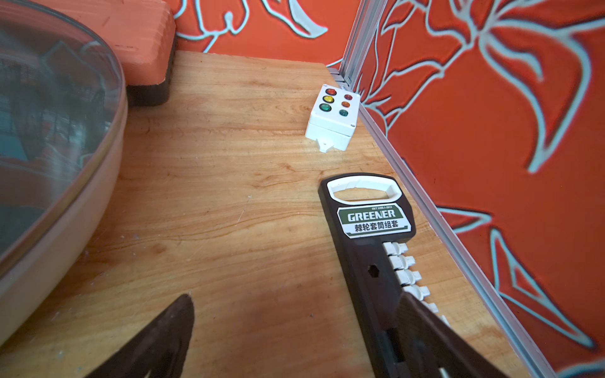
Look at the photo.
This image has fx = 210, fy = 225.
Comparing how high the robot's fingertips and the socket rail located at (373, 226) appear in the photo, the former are lower.
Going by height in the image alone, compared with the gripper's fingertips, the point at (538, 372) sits lower.
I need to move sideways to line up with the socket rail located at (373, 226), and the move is 72 millimetres to the right.
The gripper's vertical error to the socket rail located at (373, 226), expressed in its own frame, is 34 millimetres down.
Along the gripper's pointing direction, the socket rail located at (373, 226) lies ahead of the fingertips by 99 millimetres.
